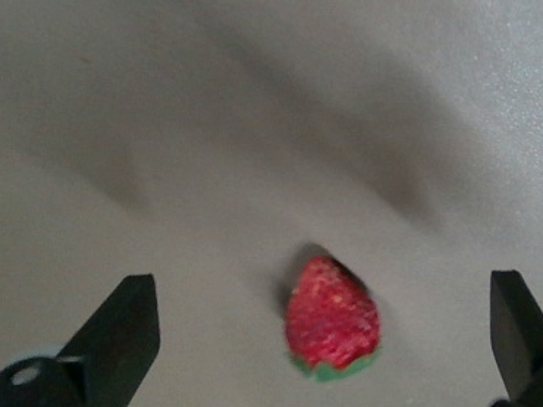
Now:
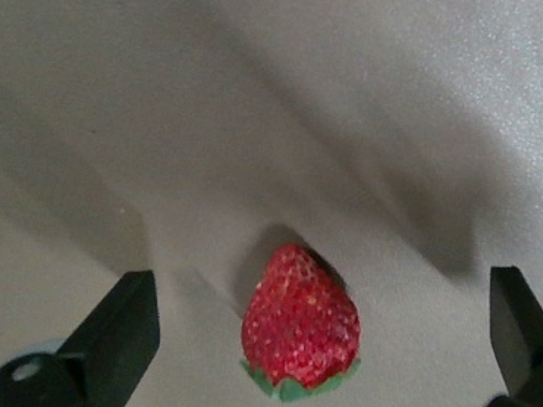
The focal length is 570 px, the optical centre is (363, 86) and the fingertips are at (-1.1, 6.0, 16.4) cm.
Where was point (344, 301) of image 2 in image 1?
[365, 299]
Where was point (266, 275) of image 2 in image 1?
[300, 282]
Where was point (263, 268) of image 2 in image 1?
[297, 276]
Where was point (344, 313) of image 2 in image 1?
[364, 309]
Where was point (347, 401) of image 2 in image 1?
[373, 383]
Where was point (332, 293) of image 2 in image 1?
[354, 293]
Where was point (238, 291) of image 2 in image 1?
[277, 294]
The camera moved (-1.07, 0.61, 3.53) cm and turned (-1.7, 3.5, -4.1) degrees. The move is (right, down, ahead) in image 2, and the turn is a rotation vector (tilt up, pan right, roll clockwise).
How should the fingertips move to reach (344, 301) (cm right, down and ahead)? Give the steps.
Same point in image 1: (365, 299)
Lens distortion: small
With the camera's turn undone = (365, 299) rotated by (1.7, -3.5, 4.1) degrees = (316, 279)
Disparity in x = 316 - 344 = -28 px
Pixels from centre = 316 - 363 = -47 px
Depth = (focal length · move right - pixels from centre · move ahead) / disparity = (570 · (-1.07) - (-47) · 3.53) / (-28) = (-609.9 - (-165.91)) / (-28) = -443.99 / (-28) = 15.9 cm
Right of the camera = (x - centre x) · depth / focal length = (344 - 363) · 15.9 / 570 = -0.5 cm
Down from the camera = (y - centre y) · depth / focal length = (301 - 86) · 15.9 / 570 = 6.0 cm
From the fingertips = (right, down, depth) - fingertips = (-0.5, 6.0, 15.9) - (-1.1, 6.0, 16.4) = (0.6, 0.0, -0.5) cm
Between the fingers? yes
